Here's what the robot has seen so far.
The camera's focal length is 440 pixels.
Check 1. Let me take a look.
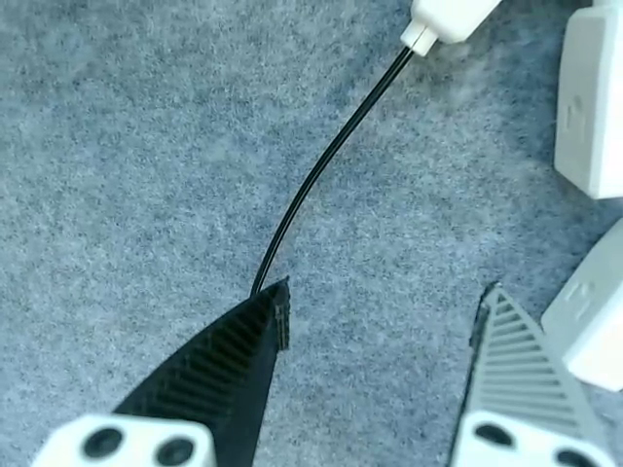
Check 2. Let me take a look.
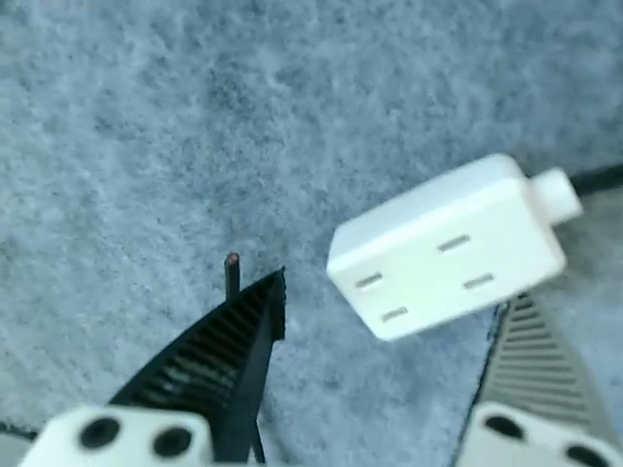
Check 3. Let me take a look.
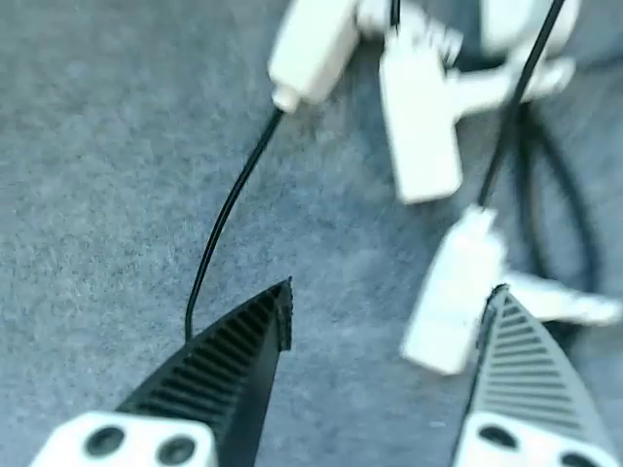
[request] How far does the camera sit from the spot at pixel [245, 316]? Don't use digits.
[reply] Eleven centimetres
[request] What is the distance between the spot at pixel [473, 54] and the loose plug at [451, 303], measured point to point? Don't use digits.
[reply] Ten centimetres
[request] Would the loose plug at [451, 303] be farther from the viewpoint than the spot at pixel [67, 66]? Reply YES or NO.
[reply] NO
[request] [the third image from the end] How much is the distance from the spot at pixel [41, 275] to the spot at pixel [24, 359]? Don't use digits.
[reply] Six centimetres
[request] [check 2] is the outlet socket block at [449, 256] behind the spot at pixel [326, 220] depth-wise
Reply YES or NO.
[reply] NO
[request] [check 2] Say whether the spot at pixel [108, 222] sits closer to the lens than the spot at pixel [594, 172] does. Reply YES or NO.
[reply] NO
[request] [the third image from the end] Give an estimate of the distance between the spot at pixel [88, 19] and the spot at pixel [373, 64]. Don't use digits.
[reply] Twelve centimetres
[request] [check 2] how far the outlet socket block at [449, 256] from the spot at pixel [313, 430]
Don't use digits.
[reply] Eleven centimetres
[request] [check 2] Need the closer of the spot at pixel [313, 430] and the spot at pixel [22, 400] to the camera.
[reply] The spot at pixel [313, 430]
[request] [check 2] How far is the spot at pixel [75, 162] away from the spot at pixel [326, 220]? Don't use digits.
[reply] Eight centimetres
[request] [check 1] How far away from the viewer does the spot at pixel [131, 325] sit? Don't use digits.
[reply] Twenty-two centimetres
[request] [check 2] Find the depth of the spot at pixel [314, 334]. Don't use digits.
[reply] Sixteen centimetres
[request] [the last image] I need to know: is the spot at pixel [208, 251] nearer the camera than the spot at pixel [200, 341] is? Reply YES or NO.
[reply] NO
